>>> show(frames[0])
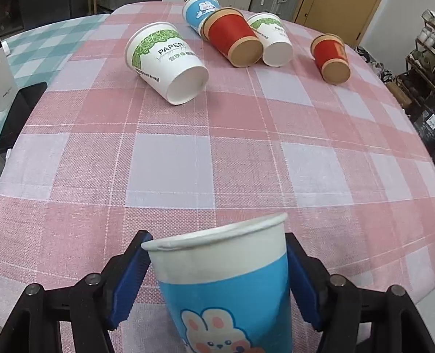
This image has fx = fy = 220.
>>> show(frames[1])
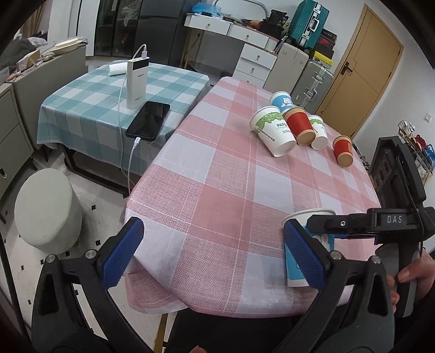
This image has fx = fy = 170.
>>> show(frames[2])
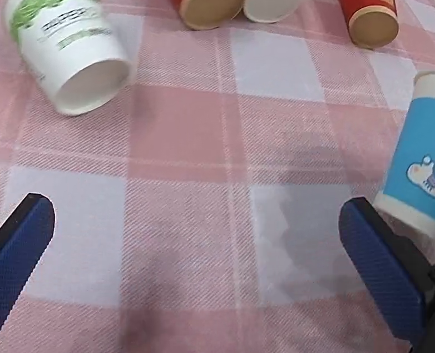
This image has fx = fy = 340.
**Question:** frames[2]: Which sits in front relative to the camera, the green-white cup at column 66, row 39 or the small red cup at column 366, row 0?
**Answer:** the green-white cup

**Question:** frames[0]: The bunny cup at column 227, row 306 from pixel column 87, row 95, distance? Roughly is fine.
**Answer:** 26 cm

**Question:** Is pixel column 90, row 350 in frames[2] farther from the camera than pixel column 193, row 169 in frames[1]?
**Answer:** nope

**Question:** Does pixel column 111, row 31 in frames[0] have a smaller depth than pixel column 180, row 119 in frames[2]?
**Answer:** nope

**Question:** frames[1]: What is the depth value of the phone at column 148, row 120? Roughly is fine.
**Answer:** 39 cm

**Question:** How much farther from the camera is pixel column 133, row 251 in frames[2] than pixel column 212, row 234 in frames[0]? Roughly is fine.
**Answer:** 11 cm

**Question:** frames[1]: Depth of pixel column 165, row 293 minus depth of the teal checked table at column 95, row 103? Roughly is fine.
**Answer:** -24 cm

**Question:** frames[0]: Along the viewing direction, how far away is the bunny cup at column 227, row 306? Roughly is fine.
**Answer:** 7 cm

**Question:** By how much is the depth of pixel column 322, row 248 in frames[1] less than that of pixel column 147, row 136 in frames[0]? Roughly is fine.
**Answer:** 14 cm

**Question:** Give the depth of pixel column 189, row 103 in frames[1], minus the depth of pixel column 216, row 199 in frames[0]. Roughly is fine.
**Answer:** 33 cm

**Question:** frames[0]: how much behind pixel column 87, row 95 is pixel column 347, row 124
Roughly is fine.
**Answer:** 6 cm

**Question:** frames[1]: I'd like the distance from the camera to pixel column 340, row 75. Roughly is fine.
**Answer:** 152 cm

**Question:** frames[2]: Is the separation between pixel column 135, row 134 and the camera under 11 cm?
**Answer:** nope

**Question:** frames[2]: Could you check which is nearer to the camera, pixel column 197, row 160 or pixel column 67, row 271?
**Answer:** pixel column 67, row 271

